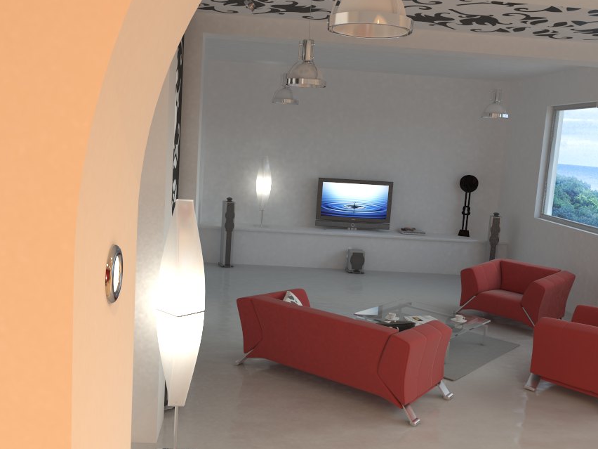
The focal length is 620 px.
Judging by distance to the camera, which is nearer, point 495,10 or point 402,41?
point 495,10

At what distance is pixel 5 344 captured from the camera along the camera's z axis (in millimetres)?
844

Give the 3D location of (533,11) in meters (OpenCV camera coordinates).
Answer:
(2.14, -1.94, 5.74)

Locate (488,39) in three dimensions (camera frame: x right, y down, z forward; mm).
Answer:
(2118, -2068, 7031)

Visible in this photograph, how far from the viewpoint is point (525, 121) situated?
10.8m

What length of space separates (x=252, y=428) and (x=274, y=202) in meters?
6.93

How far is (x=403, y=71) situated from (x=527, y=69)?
2084mm

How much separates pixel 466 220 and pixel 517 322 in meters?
3.50

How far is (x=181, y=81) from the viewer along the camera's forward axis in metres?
6.70

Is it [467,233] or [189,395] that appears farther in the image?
[467,233]

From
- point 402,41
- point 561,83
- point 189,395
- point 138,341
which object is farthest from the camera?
point 561,83

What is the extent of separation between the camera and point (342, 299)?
29.2 feet

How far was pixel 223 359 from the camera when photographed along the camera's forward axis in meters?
6.19

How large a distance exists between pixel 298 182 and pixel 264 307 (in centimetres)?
593

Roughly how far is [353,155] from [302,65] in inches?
230

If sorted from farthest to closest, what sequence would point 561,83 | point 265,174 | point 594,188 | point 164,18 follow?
1. point 265,174
2. point 561,83
3. point 594,188
4. point 164,18

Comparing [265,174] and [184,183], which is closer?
[184,183]

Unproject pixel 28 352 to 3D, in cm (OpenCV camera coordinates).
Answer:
(-37, 18, 85)

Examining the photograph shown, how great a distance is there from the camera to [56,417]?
0.86 meters

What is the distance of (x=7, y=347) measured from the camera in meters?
0.84

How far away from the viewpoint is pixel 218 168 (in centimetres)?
1123

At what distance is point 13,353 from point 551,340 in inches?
227

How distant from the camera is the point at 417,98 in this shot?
11363 mm
